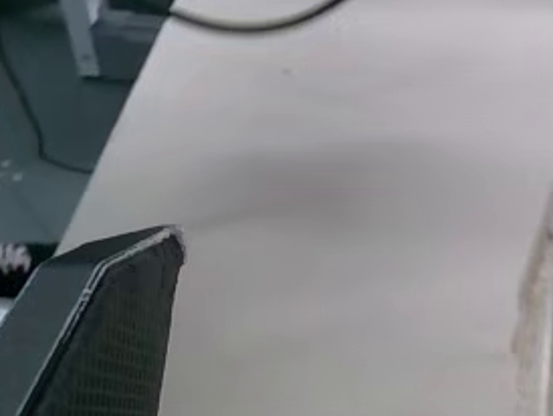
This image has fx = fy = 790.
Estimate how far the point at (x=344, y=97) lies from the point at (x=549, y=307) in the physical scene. 214 mm
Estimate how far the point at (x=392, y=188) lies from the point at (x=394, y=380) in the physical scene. 106 mm
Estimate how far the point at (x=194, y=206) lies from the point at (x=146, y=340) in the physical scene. 302 mm
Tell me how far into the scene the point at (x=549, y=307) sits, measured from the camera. 247 mm
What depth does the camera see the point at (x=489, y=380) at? 314 mm
